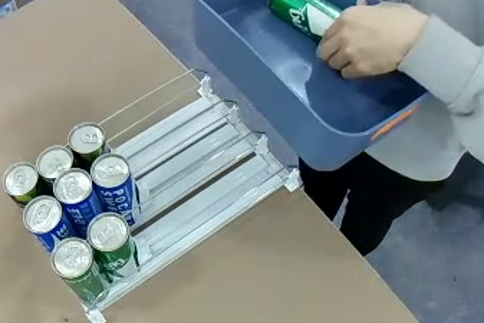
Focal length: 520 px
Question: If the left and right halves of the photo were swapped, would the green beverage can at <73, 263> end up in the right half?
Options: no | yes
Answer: yes

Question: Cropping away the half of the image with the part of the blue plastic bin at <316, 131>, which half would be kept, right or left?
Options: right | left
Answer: left

